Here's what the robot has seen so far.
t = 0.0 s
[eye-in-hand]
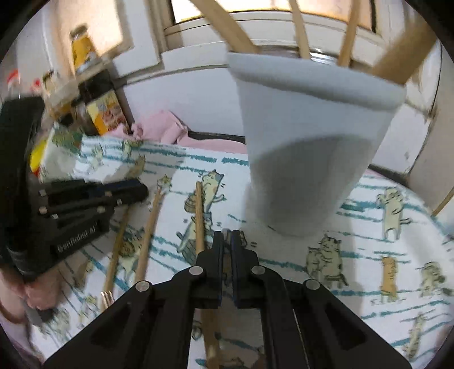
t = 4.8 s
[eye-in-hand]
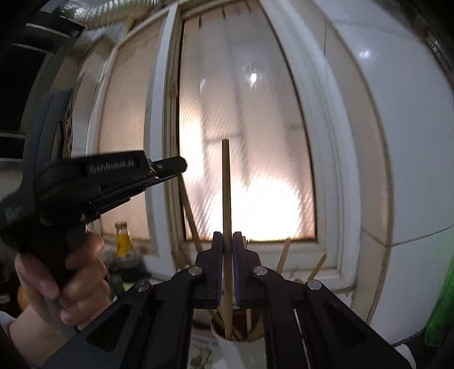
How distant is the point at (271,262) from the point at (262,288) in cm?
28.9cm

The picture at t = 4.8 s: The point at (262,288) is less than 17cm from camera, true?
yes

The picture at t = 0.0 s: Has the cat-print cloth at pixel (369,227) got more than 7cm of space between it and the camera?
yes

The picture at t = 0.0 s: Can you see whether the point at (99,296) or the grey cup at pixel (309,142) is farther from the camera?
the point at (99,296)

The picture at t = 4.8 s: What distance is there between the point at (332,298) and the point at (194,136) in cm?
43.6cm

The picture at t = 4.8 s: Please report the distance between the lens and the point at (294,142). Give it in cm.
33.9cm

